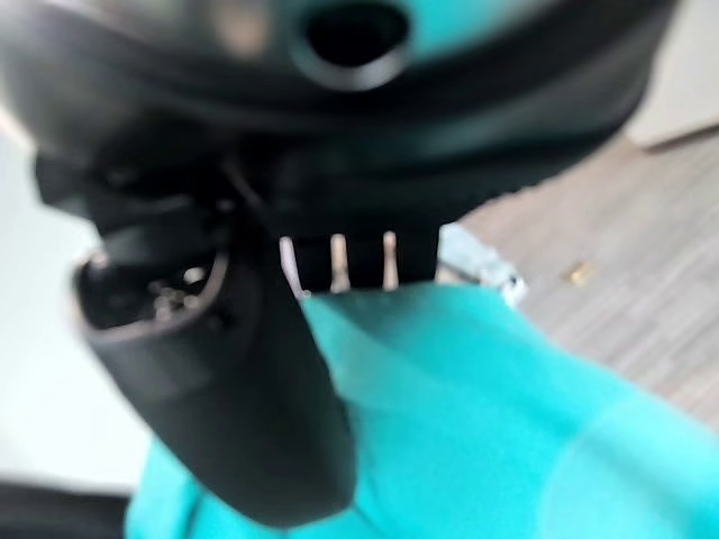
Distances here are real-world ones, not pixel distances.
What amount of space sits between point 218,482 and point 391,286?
0.080 meters

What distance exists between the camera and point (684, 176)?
1248 mm

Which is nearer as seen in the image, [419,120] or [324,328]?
[419,120]

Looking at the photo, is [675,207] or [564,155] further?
[675,207]

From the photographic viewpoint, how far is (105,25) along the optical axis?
43mm

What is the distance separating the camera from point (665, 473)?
0.246 feet

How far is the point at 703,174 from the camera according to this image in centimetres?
117.0

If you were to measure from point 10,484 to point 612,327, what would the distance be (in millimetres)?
1257

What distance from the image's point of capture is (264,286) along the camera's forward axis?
6.1 cm

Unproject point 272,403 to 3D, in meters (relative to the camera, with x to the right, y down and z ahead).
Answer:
(-0.016, 0.023, 0.062)

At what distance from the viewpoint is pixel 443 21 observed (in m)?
0.043

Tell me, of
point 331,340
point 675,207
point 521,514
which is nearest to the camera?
point 521,514

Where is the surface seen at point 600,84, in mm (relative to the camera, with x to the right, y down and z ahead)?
(36, -29, 50)

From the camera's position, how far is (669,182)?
4.246ft

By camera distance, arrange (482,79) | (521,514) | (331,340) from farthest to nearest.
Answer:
(331,340), (521,514), (482,79)

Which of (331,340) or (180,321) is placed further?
(331,340)

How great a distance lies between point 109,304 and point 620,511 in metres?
0.113

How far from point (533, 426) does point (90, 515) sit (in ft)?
0.717

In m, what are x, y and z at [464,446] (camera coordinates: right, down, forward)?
(0.025, 0.040, 0.081)

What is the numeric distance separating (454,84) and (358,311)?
7.2 centimetres

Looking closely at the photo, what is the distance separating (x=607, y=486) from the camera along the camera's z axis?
0.075 m

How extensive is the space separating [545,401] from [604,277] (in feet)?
4.557

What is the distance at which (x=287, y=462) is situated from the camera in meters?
0.068
